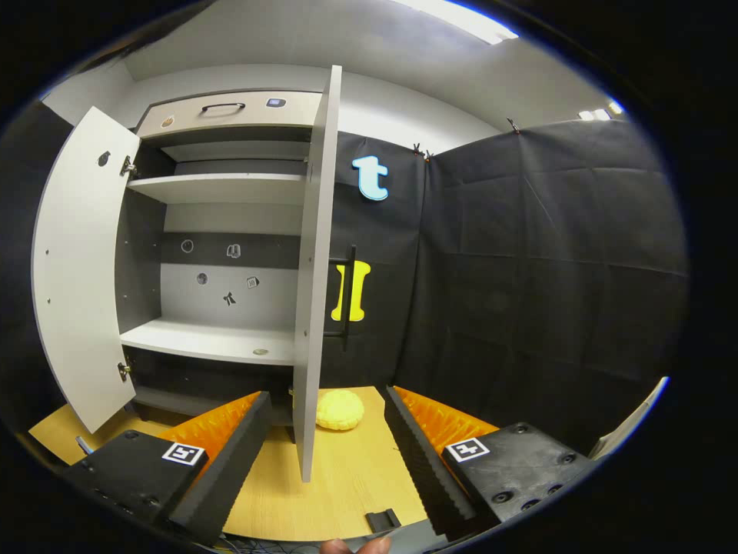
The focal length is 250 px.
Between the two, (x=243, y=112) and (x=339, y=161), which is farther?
(x=339, y=161)

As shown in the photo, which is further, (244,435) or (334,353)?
(334,353)

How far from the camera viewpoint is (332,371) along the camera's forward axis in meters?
1.170

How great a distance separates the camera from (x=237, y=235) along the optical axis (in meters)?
0.729

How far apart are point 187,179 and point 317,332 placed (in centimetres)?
50.8

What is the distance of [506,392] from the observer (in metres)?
0.758

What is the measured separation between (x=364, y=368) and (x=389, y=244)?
2.471 ft

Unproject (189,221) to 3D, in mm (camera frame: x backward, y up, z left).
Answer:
(-658, 223, 598)

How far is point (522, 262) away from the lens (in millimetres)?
818

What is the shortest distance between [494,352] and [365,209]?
37.21 inches

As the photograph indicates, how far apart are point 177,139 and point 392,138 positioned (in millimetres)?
1261

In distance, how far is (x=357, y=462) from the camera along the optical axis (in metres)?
0.531

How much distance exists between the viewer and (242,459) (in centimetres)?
7.2

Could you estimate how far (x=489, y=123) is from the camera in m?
2.291

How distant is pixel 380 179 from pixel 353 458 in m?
1.380

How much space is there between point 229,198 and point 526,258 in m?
1.050

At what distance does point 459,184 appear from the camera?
1.110m

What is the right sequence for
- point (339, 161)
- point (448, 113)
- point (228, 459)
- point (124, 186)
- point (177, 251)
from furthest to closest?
point (448, 113) > point (339, 161) > point (177, 251) > point (124, 186) > point (228, 459)

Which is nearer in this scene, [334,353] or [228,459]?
[228,459]

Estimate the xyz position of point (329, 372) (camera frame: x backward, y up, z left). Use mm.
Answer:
(-1164, -555, 186)

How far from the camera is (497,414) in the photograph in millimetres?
754

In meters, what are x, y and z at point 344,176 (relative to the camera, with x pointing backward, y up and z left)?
(-1.154, 0.576, 0.107)

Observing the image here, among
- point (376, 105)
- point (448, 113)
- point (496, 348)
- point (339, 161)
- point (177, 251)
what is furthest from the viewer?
point (448, 113)
